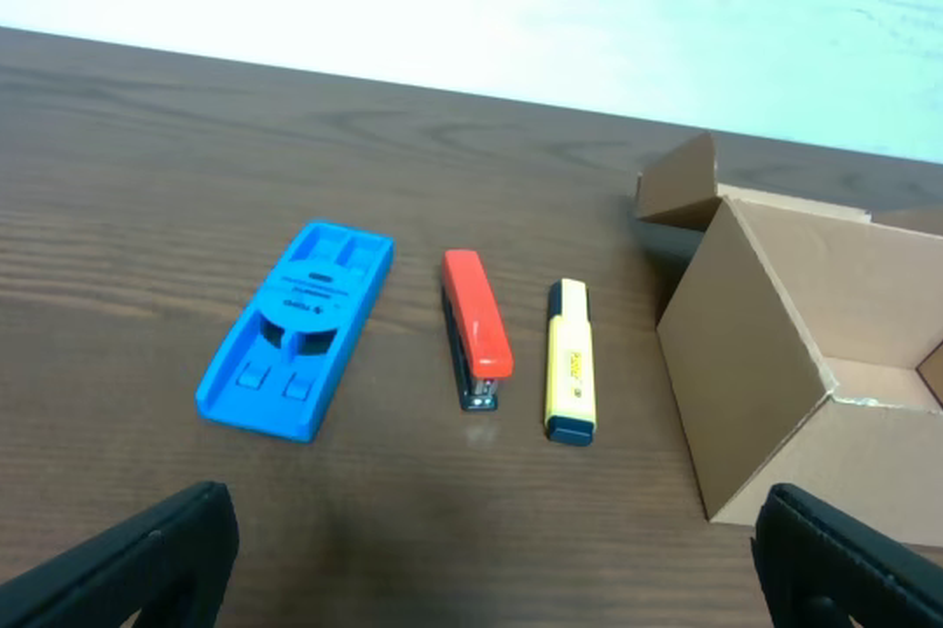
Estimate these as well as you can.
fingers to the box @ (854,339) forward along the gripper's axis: 23.8cm
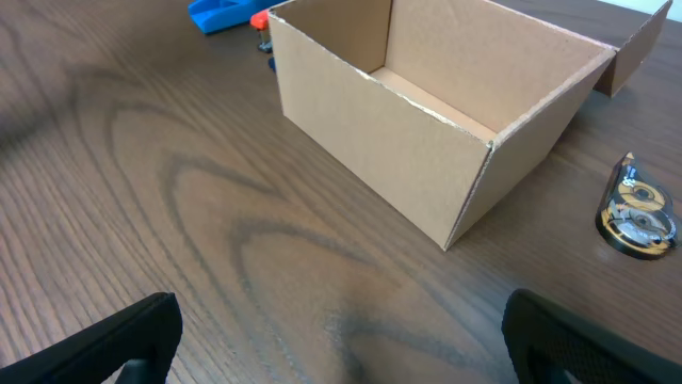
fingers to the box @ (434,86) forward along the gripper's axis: 26.1cm
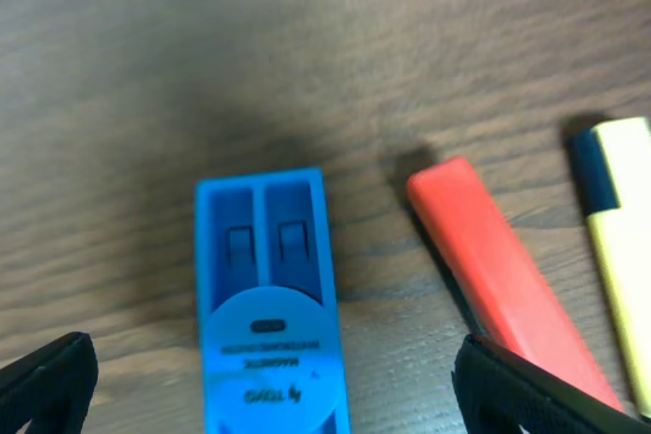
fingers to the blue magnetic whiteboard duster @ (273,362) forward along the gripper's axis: 3.1cm
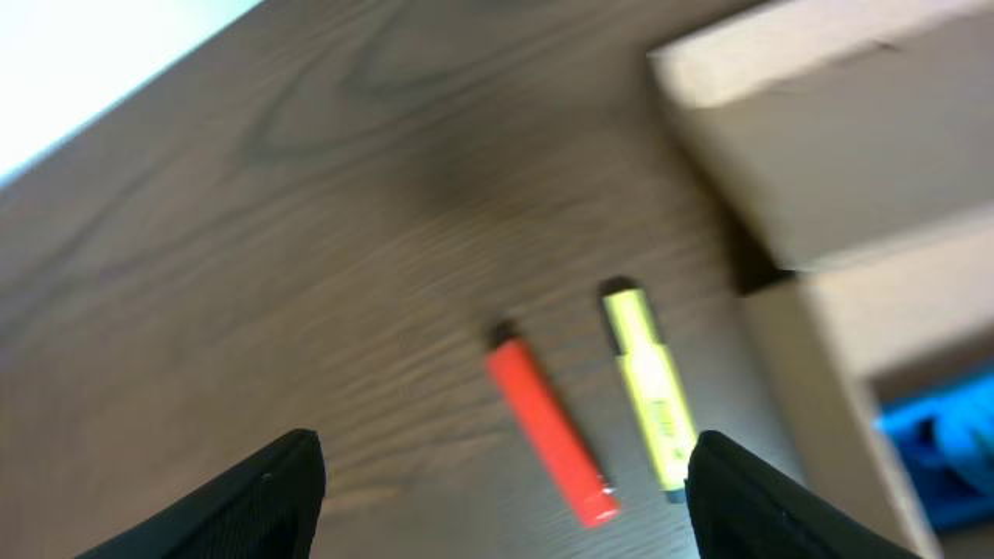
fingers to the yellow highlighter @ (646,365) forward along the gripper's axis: 15.4cm
